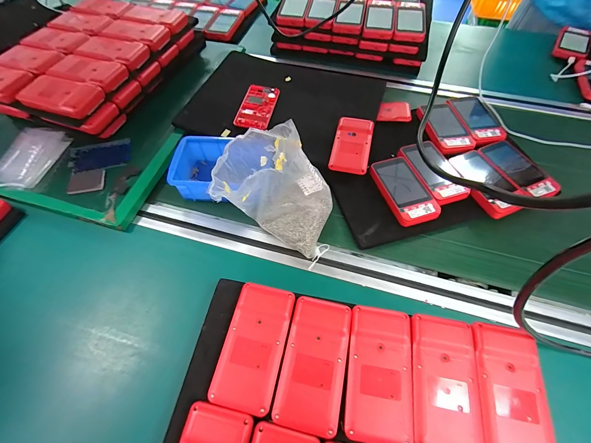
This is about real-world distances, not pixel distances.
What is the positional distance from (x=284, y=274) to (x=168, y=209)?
8.67 inches

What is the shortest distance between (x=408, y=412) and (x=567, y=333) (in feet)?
0.889

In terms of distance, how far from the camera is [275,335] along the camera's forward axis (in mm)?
293

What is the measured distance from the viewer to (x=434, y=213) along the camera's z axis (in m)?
0.404

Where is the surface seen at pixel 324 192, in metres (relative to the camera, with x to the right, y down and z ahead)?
(0.044, -0.044, 0.418)

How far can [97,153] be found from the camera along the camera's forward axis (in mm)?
484

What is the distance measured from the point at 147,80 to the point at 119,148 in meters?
0.145

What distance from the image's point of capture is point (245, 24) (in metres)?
0.724

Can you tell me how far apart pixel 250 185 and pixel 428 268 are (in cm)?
28.0

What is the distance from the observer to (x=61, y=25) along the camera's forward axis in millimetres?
537

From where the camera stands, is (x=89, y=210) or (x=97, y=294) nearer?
(x=89, y=210)

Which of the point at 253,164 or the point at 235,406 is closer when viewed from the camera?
the point at 235,406

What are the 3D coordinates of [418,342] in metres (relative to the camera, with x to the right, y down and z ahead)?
(0.128, 0.126, 0.289)

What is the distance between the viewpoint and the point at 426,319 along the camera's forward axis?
0.980ft

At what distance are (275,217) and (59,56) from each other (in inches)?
19.14

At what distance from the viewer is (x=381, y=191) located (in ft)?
1.412

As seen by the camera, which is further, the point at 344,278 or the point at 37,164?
the point at 37,164

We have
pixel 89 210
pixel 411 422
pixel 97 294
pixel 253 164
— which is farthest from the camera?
pixel 97 294

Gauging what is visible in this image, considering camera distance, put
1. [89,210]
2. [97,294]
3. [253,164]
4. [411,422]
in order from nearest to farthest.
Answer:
[411,422] → [253,164] → [89,210] → [97,294]

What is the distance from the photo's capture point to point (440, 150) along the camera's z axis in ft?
1.551

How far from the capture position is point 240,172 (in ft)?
1.224

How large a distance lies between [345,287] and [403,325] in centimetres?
9.9

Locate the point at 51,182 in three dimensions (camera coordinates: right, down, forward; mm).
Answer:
(-398, -63, 452)
